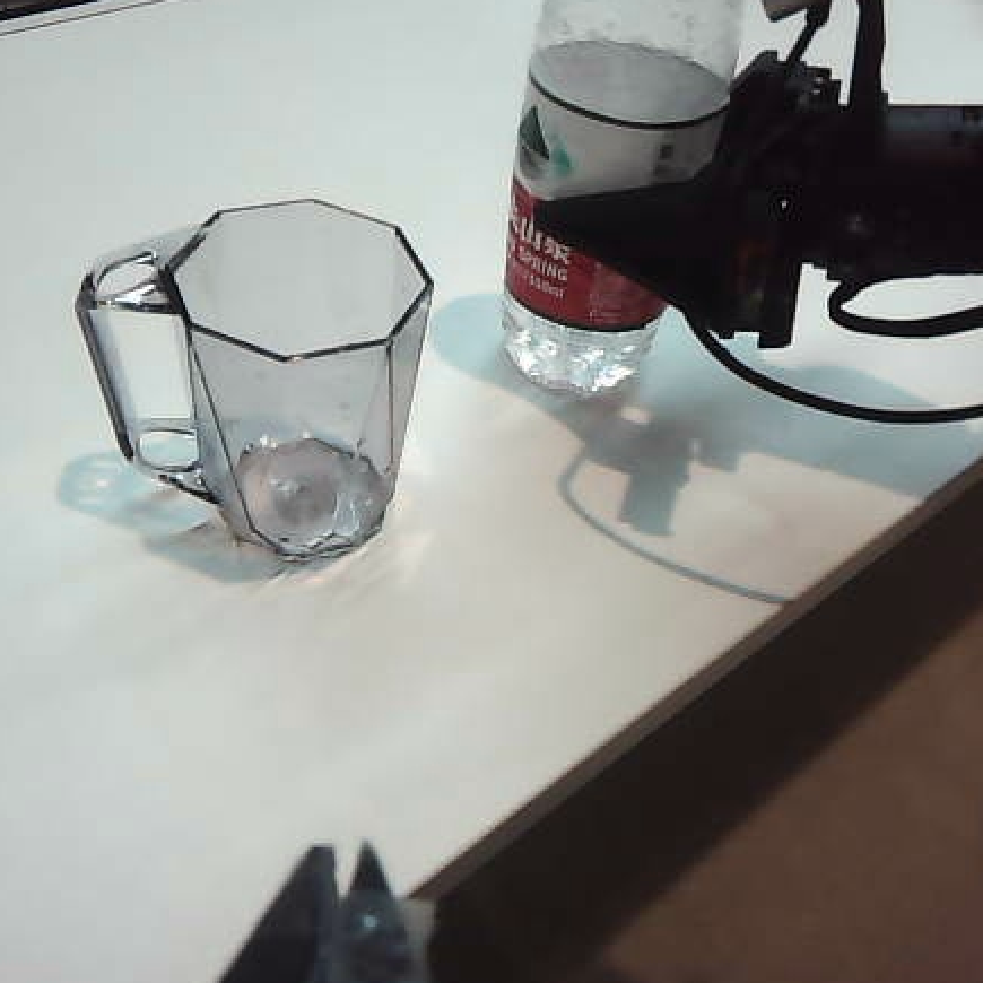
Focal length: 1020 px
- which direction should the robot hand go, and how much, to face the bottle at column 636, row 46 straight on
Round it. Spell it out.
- right three inches; up two inches
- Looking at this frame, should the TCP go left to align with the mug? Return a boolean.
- true
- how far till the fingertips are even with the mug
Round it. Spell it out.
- eleven inches
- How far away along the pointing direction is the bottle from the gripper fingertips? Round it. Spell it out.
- twelve inches
